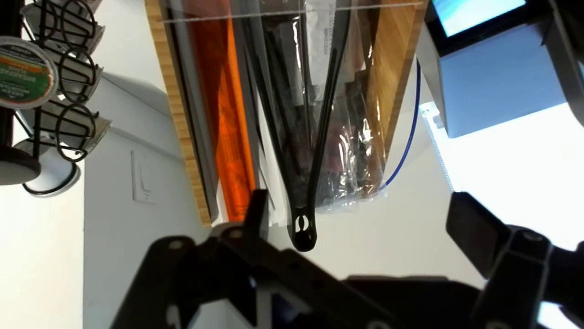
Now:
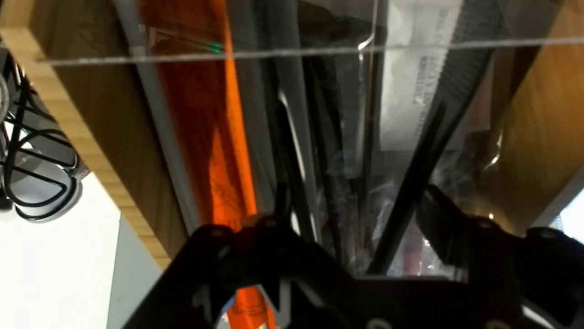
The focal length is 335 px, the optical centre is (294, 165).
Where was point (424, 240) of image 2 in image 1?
[340, 145]
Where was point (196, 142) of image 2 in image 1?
[210, 81]
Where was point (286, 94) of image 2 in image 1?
[257, 49]
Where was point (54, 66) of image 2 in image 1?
[164, 23]
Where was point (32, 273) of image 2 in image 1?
out of view
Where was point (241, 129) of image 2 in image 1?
[236, 71]
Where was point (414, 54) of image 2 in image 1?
[321, 27]
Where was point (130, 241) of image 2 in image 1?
[95, 249]
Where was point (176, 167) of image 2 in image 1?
[196, 101]
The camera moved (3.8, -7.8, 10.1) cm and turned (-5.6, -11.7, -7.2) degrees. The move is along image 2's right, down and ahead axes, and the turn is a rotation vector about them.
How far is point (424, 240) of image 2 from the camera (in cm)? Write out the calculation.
In image 1: (340, 145)
Lens distortion: small
With the camera's turn undone = (340, 145) rotated by (5.6, 11.7, 7.2) degrees = (418, 121)
Disparity in y = 121 - 240 = -119 px
Pixels from centre = 121 - 165 = -44 px
Depth = (focal length * move down - pixels from centre * move ahead) / disparity = (335 * (-7.8) - (-44) * 10.1) / (-119) = (-2613 - (-444.4)) / (-119) = -2168.6 / (-119) = 18.2 cm
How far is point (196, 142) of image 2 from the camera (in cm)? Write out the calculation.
In image 1: (210, 81)
Lens distortion: small
With the camera's turn undone = (210, 81) rotated by (5.6, 11.7, 7.2) degrees = (292, 42)
Disparity in y = 42 - 142 = -100 px
Pixels from centre = 42 - 165 = -123 px
Depth = (focal length * move down - pixels from centre * move ahead) / disparity = (335 * (-7.8) - (-123) * 10.1) / (-100) = (-2613 - (-1242.3)) / (-100) = -1370.7 / (-100) = 13.7 cm
